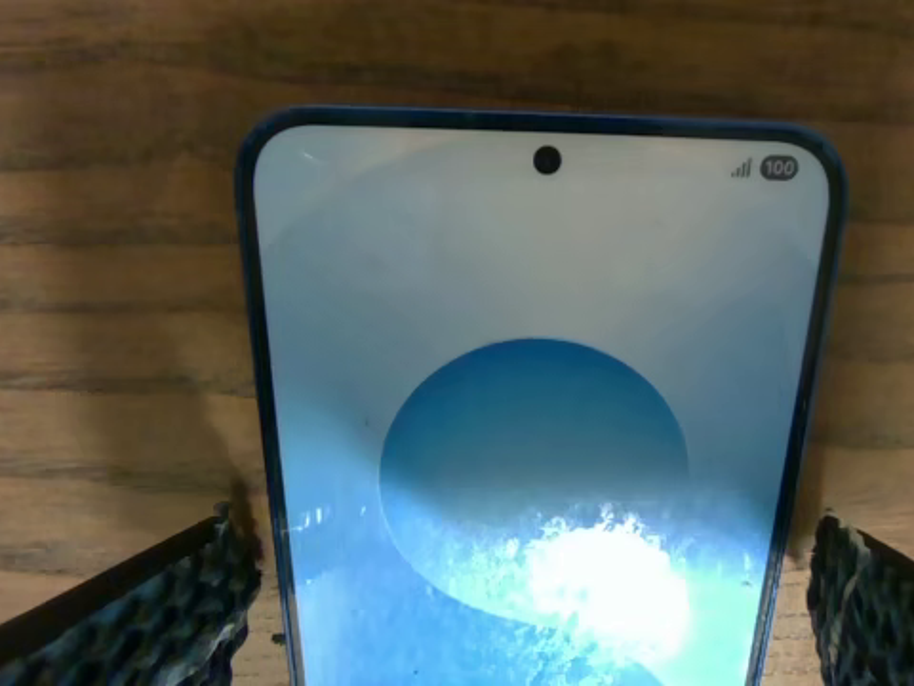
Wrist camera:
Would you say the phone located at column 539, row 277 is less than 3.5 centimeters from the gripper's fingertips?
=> Nope.
